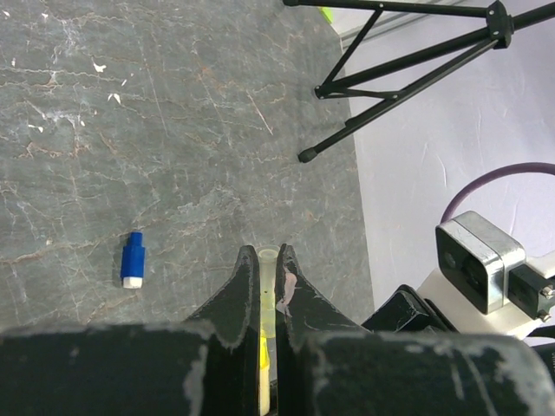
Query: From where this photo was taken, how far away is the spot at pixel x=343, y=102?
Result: About 79 centimeters.
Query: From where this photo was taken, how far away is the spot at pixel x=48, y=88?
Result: About 25 centimeters.
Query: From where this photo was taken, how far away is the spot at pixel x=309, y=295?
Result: About 9 centimeters.
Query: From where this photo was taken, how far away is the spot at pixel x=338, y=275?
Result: About 62 centimeters.
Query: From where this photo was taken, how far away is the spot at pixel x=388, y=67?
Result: About 58 centimeters.
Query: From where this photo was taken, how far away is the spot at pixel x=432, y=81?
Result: About 52 centimeters.
